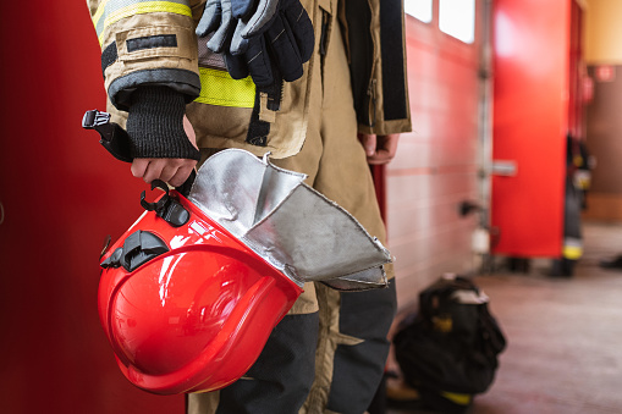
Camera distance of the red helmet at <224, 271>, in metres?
1.072 metres

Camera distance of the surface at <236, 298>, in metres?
1.076 metres

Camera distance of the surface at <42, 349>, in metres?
1.343 metres

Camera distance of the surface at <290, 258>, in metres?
1.092 metres

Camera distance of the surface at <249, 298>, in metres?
1.083 metres

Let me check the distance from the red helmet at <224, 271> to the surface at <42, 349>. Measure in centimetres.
43.0 centimetres

